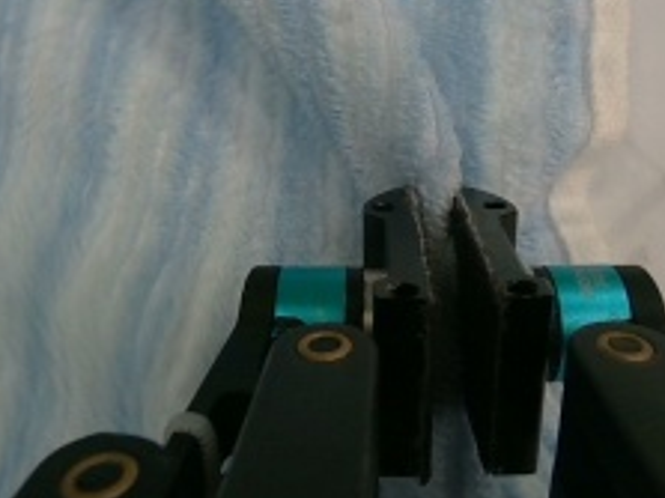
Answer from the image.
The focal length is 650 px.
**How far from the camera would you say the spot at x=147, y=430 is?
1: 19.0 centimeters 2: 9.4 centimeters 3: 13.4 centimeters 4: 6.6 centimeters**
2

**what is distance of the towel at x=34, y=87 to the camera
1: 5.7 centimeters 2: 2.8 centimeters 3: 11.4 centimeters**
3

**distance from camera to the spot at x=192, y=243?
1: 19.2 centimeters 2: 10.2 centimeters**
2

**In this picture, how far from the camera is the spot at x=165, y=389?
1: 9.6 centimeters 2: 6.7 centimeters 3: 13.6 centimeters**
1

